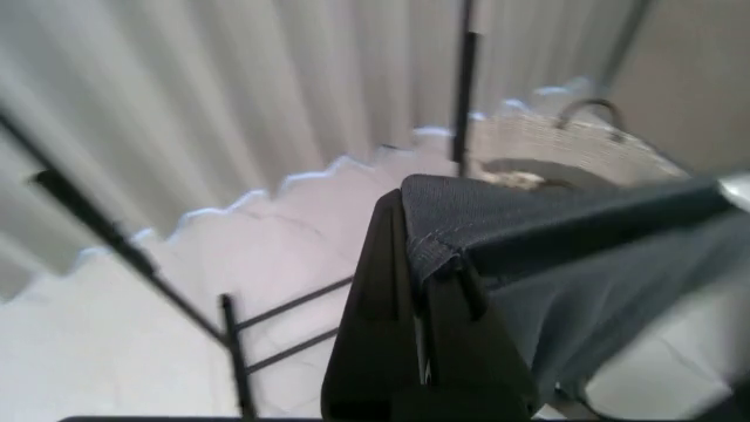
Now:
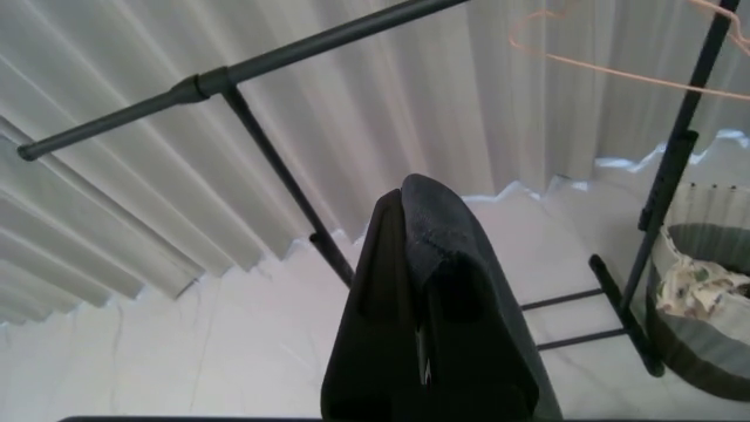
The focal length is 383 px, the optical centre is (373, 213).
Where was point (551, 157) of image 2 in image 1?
[374, 126]
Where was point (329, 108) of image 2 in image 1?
[102, 58]
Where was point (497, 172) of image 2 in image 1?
[324, 148]
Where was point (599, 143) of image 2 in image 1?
[415, 113]
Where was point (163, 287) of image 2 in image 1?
out of view
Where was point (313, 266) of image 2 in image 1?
[113, 278]
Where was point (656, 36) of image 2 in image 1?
[446, 0]
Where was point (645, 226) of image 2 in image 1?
[456, 155]
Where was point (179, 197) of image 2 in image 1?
out of view
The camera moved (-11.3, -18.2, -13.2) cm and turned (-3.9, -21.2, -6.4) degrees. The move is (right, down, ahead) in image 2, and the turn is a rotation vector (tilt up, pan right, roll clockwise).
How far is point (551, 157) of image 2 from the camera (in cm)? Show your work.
Same point in image 1: (374, 126)
Lens distortion: small
Corrected for the turn = (374, 126) rotated by (3.9, 21.2, 6.4) degrees = (537, 99)
Disparity in y = 99 - 157 = -58 px
Pixels from centre = 99 - 213 = -114 px
Depth = (focal length * move down - pixels from centre * move ahead) / disparity = (383 * (-18.2) - (-114) * (-13.2)) / (-58) = (-6970.6 - 1504.8) / (-58) = -8475.4 / (-58) = 146.1 cm
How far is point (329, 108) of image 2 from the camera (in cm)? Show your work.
Same point in image 1: (102, 58)
Lens distortion: small
Corrected for the turn = (102, 58) rotated by (3.9, 21.2, 6.4) degrees = (289, 35)
Disparity in y = 35 - 108 = -73 px
Pixels from centre = 35 - 213 = -178 px
Depth = (focal length * move down - pixels from centre * move ahead) / disparity = (383 * (-18.2) - (-178) * (-13.2)) / (-73) = (-6970.6 - 2349.6) / (-73) = -9320.2 / (-73) = 127.7 cm
